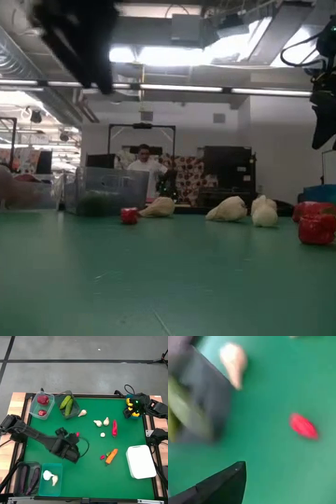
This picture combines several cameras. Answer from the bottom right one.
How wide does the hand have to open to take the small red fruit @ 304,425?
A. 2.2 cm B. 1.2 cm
A. 2.2 cm
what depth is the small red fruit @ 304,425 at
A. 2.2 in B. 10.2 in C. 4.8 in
B. 10.2 in
